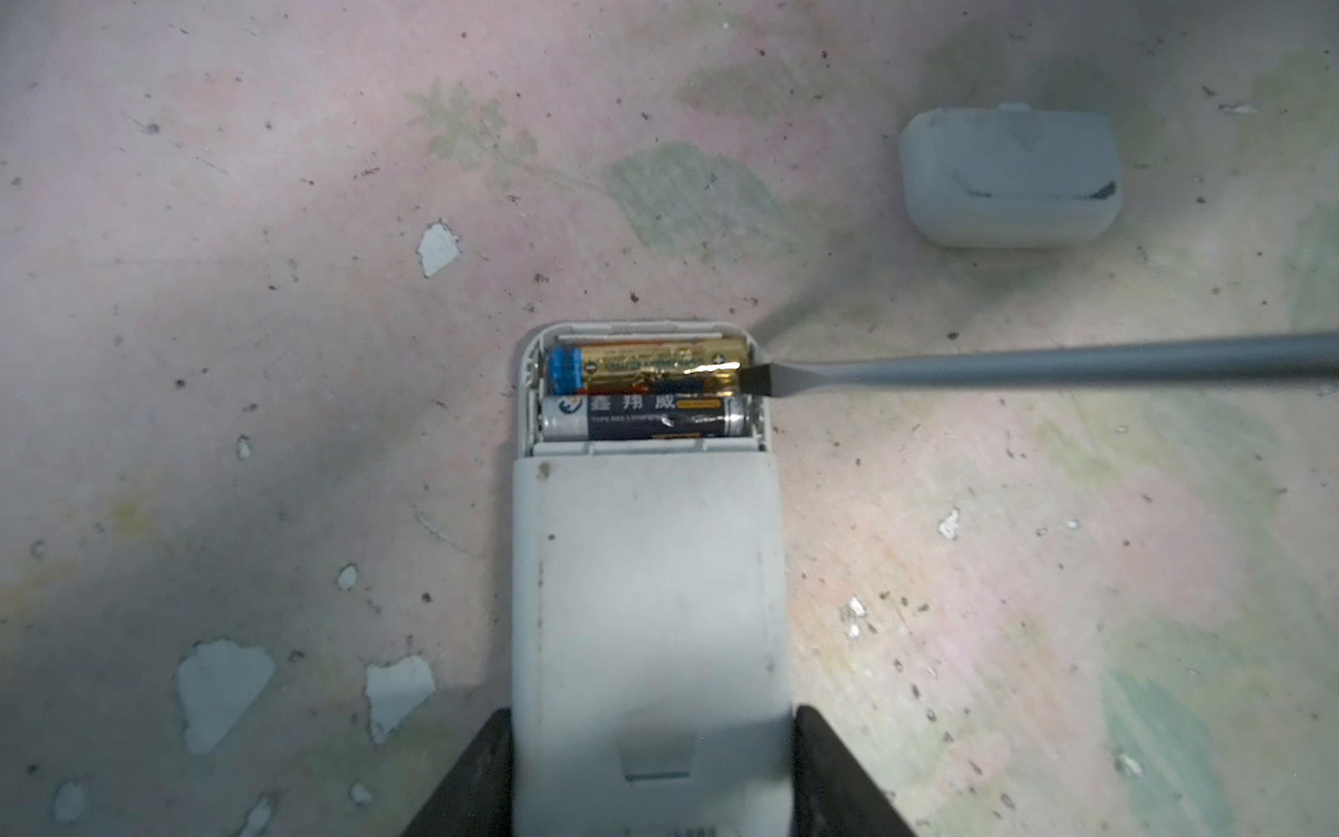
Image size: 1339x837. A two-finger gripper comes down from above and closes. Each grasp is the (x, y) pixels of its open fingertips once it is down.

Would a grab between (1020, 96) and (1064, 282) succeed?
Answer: Yes

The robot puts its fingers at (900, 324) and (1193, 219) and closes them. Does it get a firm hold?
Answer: No

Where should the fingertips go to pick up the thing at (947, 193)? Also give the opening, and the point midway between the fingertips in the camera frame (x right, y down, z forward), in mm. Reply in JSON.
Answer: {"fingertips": [[847, 204], [1133, 106]], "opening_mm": 90, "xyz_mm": [92, -76, 126]}

